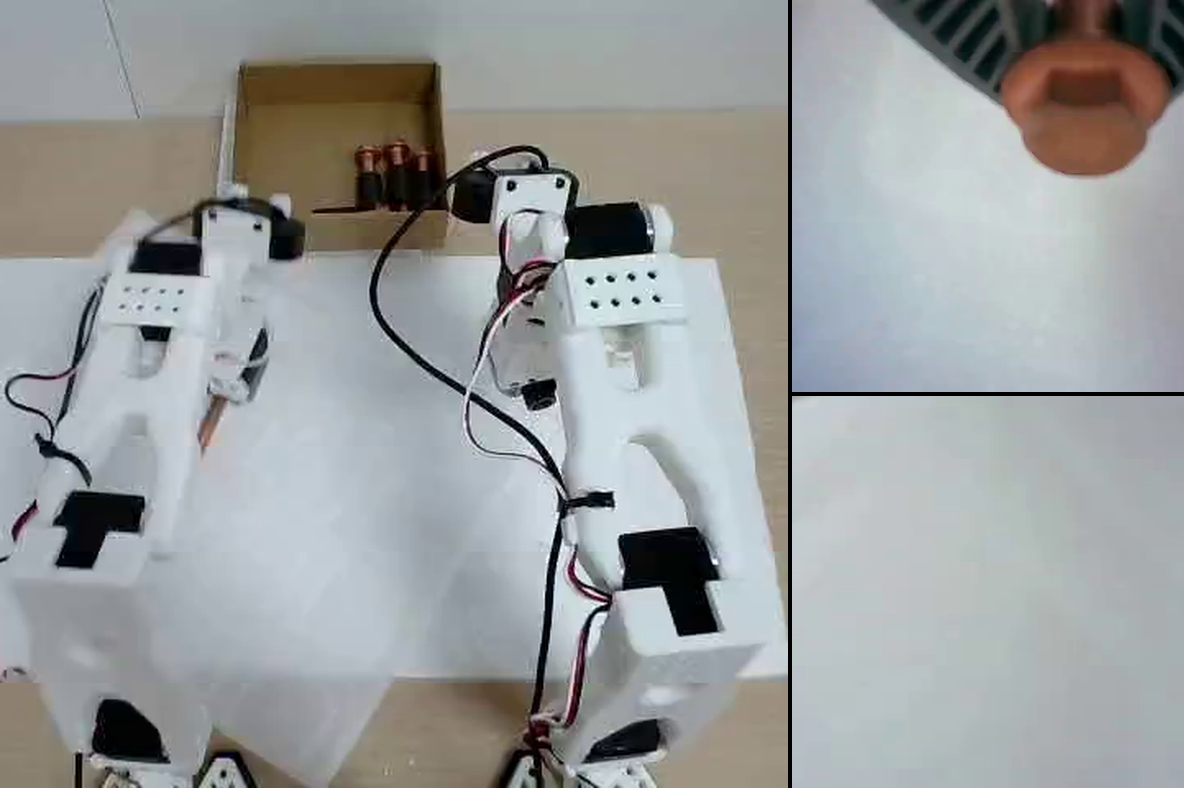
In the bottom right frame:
> what is distance of the surface at <846, 467> to the camera
Use millimeters. Answer in a sentence.
The camera sees the surface at <846, 467> at a depth of 192 mm.
> what is distance of the surface at <1081, 717> to the camera
Use millimeters. Answer in a sentence.
The camera sees the surface at <1081, 717> at a depth of 218 mm.
> what is distance of the surface at <852, 574> to the camera
Use millimeters. Answer in a sentence.
The camera sees the surface at <852, 574> at a depth of 202 mm.
> what is distance of the surface at <881, 447> to the camera
Use millimeters. Answer in a sentence.
The camera sees the surface at <881, 447> at a depth of 190 mm.
> what is distance of the surface at <928, 727> to the camera
Use millimeters. Answer in a sentence.
The camera sees the surface at <928, 727> at a depth of 217 mm.
> what is distance of the surface at <879, 769> to the camera
Use millimeters. Answer in a sentence.
The camera sees the surface at <879, 769> at a depth of 222 mm.
